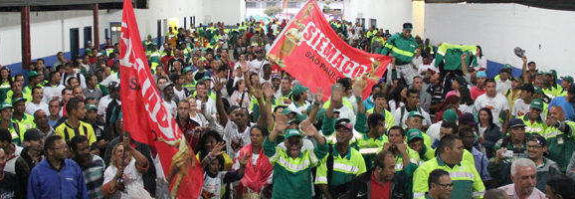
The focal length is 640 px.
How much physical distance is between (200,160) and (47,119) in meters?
2.51

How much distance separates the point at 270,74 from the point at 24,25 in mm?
6458

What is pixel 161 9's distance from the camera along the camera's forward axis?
34.0 m

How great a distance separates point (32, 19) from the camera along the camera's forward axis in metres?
17.8

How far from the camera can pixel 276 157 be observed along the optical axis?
655cm

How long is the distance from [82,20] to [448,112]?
1756 cm

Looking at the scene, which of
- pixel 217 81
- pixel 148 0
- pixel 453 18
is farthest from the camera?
pixel 148 0

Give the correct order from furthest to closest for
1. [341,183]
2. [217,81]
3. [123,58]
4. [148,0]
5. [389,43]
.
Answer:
1. [148,0]
2. [389,43]
3. [217,81]
4. [341,183]
5. [123,58]

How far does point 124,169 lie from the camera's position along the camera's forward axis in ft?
20.9

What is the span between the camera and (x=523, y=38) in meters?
16.4

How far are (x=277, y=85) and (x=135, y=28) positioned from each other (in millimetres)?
6059

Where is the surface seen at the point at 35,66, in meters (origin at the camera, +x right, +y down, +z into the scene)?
(-5.33, -0.70, 13.45)

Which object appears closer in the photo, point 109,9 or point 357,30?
point 109,9

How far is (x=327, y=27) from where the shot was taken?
33.1 ft

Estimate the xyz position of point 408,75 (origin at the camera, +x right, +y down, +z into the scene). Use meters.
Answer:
(2.68, -0.54, 14.24)

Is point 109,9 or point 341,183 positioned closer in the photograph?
point 341,183

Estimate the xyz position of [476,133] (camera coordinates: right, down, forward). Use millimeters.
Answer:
(2248, 409, 7656)

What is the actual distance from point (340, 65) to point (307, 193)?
12.8ft

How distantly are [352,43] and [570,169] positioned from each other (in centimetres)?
1909

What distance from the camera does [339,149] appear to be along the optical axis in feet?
22.0

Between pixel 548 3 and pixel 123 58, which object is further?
pixel 548 3

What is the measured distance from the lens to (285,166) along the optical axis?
6.49m

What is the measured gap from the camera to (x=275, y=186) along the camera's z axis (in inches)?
259
